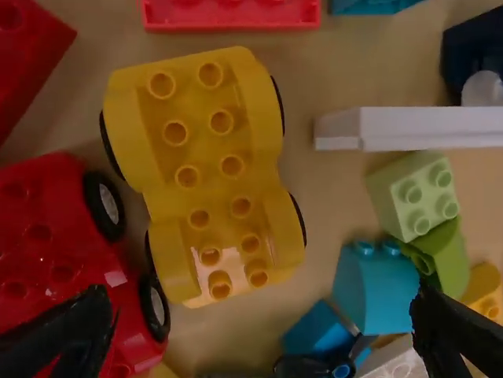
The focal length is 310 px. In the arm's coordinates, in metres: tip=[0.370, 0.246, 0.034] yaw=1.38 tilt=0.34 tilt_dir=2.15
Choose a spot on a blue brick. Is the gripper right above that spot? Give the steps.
Blue brick: at (377, 287)
Where the gripper would land: (241, 262)
Gap right in the image ≈ 0.067 m
Gap up in the image ≈ -0.024 m
Image right, in the arm's axes = (cos(yaw), sin(yaw)) = (cos(1.38), sin(1.38)) = (0.190, 0.982)
Image up, in the arm's axes = (-sin(yaw), cos(yaw)) = (-0.982, 0.190)
Move = gap right × image right + gap up × image up = 0.067 × (0.190, 0.982) + (-0.024) × (-0.982, 0.190) = (0.036, 0.061) m
New position = tip + move = (0.370, 0.246) + (0.036, 0.061) = (0.406, 0.307) m
Length of the move = √(0.036² + 0.061²) = 0.071 m
Lined up (within 0.02 m)? 0.071 ≥ 0.02, so no
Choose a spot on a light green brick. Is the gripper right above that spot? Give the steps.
Light green brick: at (416, 196)
Where the gripper would land: (241, 262)
Gap right in the image ≈ 0.083 m
Gap up in the image ≈ 0.021 m
Image right, in the arm's axes = (cos(yaw), sin(yaw)) = (cos(1.38), sin(1.38)) = (0.190, 0.982)
Image up, in the arm's axes = (-sin(yaw), cos(yaw)) = (-0.982, 0.190)
Move = gap right × image right + gap up × image up = 0.083 × (0.190, 0.982) + 0.021 × (-0.982, 0.190) = (-0.005, 0.085) m
New position = tip + move = (0.370, 0.246) + (-0.005, 0.085) = (0.365, 0.331) m
Length of the move = √((-0.005)² + 0.085²) = 0.085 m
Lined up (within 0.02 m)? 0.085 ≥ 0.02, so no
